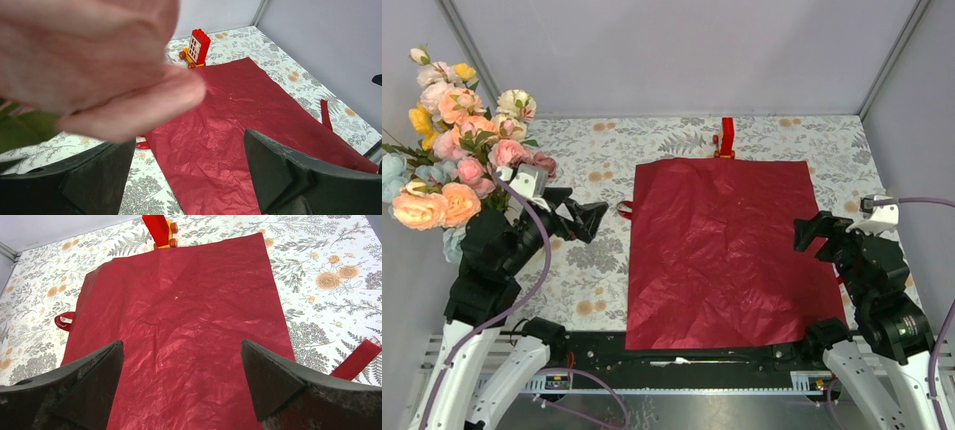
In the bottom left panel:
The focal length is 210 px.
Is the gripper more to the left than the ribbon strip @ (x=357, y=360) is? (Y/N)
Answer:
Y.
From the fingertips, how far forward (along the gripper axis) is the ribbon strip @ (x=357, y=360)? Answer in cm. Just the number.
Answer:
8.1
